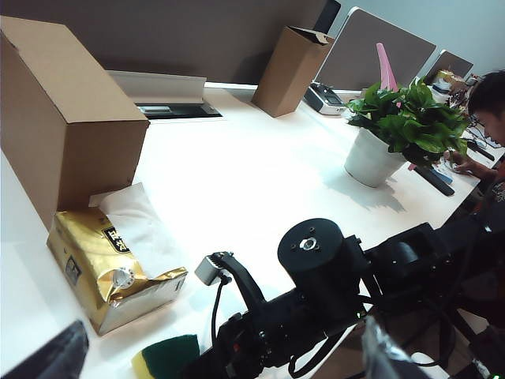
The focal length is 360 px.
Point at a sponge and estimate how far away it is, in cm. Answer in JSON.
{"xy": [162, 359], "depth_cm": 36.2}
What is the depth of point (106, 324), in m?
0.375
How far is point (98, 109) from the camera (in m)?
0.386
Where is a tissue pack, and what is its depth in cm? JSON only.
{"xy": [111, 286], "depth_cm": 36.7}
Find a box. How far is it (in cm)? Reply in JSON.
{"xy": [74, 130], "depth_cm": 36.0}
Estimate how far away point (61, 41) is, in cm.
46.9
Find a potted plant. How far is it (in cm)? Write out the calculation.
Position in the image: (402, 124)
Edge pixels: (386, 89), (413, 162)
Size in the image = √((413 - 386)² + (162 - 89)²) = 78 px
Real size ≈ 19.9 cm
Distance = focal length × real size / size in the image = 360 × 19.9 / 78 = 91.8 cm
